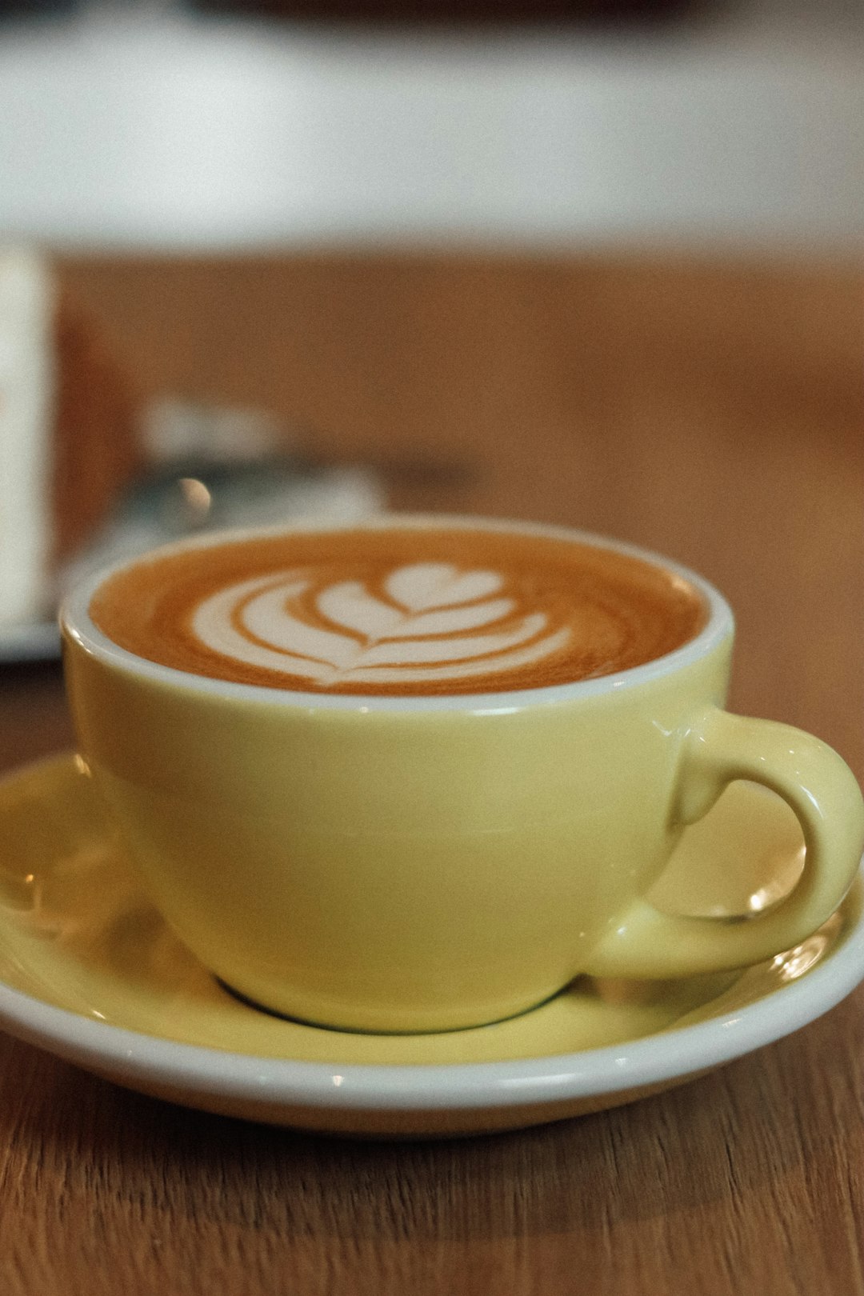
Query: What's the range from the camera to the rosetta latte art seen at (378,627)?
[A] 0.321 m
[B] 0.682 m
Result: A
Query: What's the range from the camera to the coffee seen at (401,608)?
[A] 0.814 m
[B] 0.330 m
[C] 1.277 m
[D] 0.518 m
Result: B
Query: What's the range from the camera to the cup rim seen at (318,700)?
[A] 0.464 m
[B] 0.281 m
Result: B
Query: What does the cup rim seen at (318,700) measure lengthwise?
[A] 0.038 m
[B] 0.092 m
[C] 0.059 m
[D] 0.143 m
Result: B
Query: how long is the thing, the coffee seen at (401,608)
[A] 0.051 m
[B] 0.094 m
Result: B
